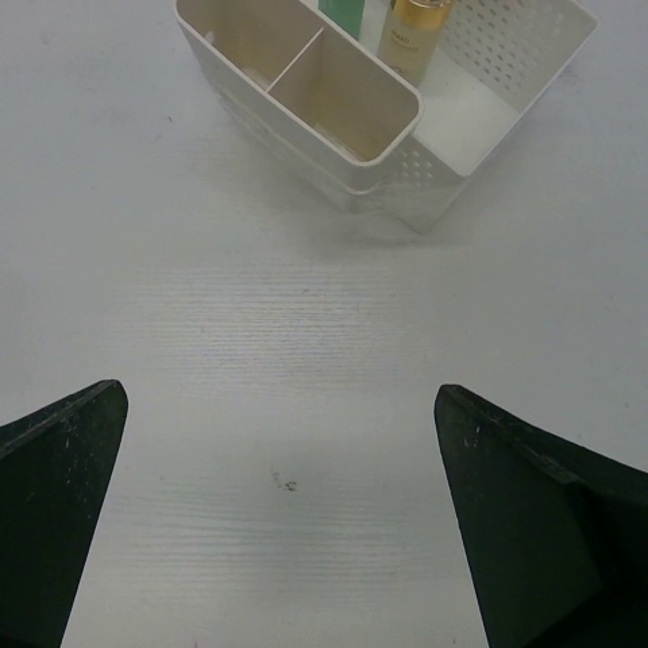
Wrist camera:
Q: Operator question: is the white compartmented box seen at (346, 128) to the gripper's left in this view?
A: no
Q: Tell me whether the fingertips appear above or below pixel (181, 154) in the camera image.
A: below
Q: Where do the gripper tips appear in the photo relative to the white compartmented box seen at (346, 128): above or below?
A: below
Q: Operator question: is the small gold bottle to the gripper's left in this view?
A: no
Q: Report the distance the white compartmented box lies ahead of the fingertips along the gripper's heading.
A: 20.0 centimetres
